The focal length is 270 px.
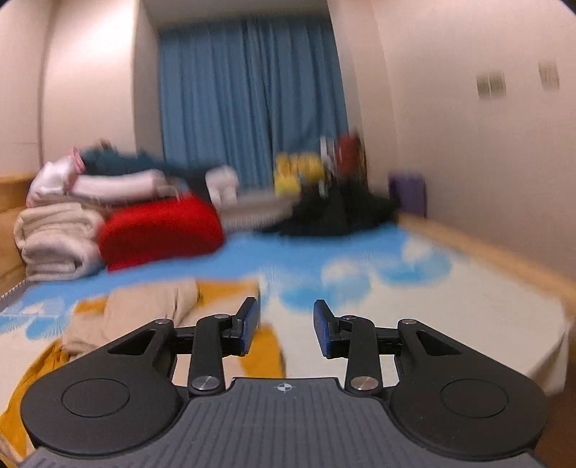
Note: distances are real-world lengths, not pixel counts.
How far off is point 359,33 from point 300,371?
1.97 meters

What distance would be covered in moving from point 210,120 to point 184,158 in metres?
0.40

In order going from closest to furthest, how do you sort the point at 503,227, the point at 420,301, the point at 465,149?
the point at 420,301 < the point at 503,227 < the point at 465,149

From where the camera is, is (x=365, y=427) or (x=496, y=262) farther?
(x=496, y=262)

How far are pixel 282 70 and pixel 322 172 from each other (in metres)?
1.13

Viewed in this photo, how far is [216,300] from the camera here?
717 mm

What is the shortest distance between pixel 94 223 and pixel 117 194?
0.18 meters

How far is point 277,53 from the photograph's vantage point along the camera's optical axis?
198.2 centimetres

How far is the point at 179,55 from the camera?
1848mm

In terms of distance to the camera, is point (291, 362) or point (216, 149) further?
point (216, 149)

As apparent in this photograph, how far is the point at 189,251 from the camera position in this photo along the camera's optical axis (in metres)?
1.13

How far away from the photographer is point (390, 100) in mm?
1543

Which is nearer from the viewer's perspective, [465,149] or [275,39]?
[465,149]

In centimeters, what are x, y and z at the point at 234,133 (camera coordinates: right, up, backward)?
(-43.9, 91.7, -215.2)

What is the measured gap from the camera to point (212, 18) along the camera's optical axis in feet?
5.75

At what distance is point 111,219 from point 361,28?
1932mm

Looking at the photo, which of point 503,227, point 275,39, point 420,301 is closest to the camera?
point 420,301

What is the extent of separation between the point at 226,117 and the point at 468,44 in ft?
6.24

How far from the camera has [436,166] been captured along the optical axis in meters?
1.31

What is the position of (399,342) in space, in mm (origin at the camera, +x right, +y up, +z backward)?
(38, -35, -81)

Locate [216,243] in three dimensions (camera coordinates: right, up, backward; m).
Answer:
(-0.304, -0.014, -1.159)

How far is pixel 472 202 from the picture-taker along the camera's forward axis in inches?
43.09

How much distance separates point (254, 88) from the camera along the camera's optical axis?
2.05 meters
